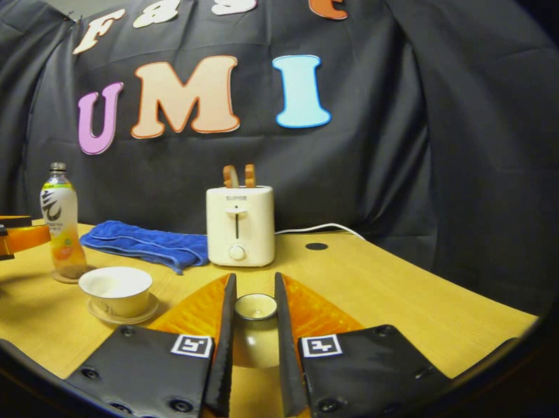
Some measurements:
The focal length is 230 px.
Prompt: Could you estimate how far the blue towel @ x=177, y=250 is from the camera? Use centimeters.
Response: 43.7 cm

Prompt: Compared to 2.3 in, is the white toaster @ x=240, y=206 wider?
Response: yes

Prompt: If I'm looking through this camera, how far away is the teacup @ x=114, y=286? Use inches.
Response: 8.4 in

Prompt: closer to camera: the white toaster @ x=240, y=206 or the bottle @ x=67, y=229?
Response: the bottle

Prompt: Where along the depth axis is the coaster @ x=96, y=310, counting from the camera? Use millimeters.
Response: 176 mm

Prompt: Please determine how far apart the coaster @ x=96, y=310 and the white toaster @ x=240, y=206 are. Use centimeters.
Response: 31.1 cm

